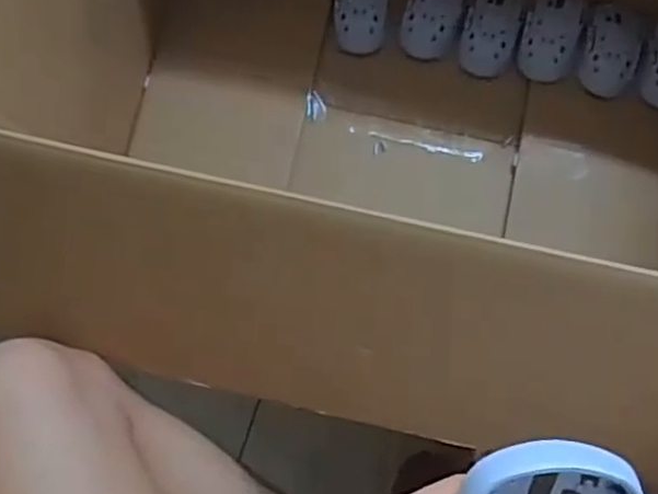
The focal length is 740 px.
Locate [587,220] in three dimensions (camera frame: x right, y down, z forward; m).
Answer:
(0.265, -0.027, 0.741)

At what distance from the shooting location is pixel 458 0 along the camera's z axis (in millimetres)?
785

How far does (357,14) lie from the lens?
31.22 inches

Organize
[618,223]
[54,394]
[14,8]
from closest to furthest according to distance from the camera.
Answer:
[54,394] → [14,8] → [618,223]

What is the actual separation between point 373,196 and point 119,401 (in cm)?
34.0

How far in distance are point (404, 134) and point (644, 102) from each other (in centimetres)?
25.2

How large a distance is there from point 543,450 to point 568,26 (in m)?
0.637

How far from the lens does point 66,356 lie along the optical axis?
526 millimetres

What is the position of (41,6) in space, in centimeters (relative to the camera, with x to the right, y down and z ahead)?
(-21.2, -17.9, 58.3)

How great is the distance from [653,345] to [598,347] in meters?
0.035

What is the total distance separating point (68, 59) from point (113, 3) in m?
0.081

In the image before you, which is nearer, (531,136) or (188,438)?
(188,438)

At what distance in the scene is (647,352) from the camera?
1.531 feet

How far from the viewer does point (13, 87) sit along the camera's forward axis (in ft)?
1.902

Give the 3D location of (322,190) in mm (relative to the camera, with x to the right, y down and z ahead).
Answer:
(-6, -59, 772)

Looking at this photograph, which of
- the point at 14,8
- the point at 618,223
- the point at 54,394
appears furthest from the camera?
the point at 618,223

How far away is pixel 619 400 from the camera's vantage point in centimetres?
48.0

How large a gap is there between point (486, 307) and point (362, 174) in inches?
12.45

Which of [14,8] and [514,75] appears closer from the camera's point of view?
[14,8]

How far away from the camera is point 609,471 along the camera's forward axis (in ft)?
0.698

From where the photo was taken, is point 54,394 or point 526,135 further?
point 526,135

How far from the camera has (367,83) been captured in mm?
794

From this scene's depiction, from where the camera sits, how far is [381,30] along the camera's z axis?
79.2 centimetres
